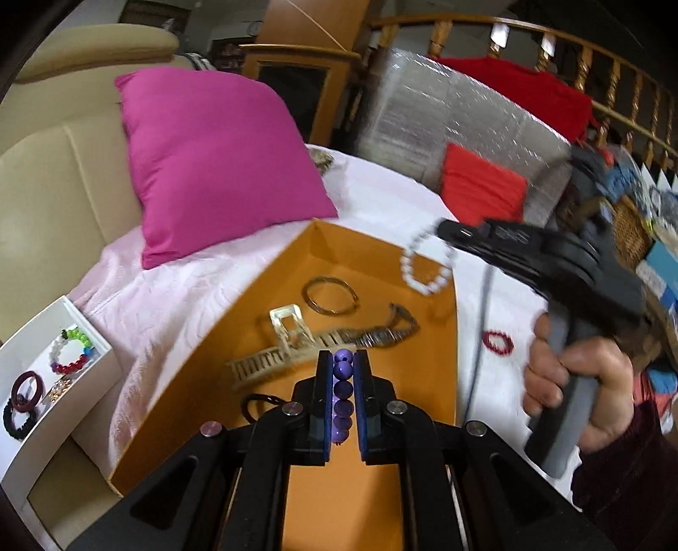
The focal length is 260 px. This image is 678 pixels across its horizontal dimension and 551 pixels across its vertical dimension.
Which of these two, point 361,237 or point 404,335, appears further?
point 361,237

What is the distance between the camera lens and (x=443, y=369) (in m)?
0.229

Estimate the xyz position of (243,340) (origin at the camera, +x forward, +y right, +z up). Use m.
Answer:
(0.243, -0.094, -0.049)

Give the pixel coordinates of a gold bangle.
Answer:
[331, 295]

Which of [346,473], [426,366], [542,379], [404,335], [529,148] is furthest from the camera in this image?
[529,148]

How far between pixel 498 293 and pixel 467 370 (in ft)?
0.848

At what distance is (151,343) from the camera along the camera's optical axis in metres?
0.202

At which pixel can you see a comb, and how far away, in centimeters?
[259,367], 21.5 centimeters

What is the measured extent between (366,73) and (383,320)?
1058mm

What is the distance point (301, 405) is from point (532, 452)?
0.158m

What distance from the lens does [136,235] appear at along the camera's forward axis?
29.8 centimetres

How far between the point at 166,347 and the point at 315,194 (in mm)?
383

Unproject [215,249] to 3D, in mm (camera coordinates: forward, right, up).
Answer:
(349, -179, 61)

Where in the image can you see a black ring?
(259, 405)

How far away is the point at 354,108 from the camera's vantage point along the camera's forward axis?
899mm

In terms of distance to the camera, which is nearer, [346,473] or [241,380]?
[346,473]

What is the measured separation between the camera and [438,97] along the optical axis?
0.791 meters

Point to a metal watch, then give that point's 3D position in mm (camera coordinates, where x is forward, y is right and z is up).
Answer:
(382,335), at (280, 48, -49)

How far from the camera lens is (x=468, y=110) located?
2.588 ft

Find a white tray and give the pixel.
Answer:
(65,408)

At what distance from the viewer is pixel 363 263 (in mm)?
364

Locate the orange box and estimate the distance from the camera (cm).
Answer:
(271,293), 28.3 cm

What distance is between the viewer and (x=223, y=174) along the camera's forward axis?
1.009ft
